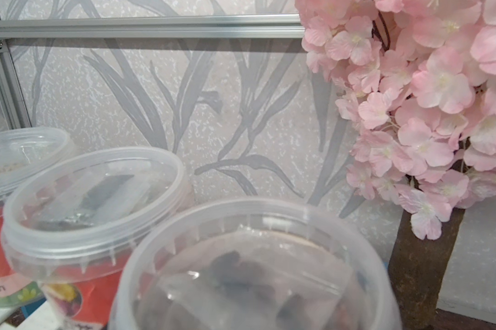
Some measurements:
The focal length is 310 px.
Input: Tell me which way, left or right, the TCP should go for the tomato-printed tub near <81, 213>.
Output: Relative to the gripper, the tomato-printed tub near <81, 213> is on the left.
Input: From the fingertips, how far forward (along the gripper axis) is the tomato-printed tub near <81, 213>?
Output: In the gripper's forward direction, the gap from the tips to the tomato-printed tub near <81, 213> measures 2.9 centimeters.
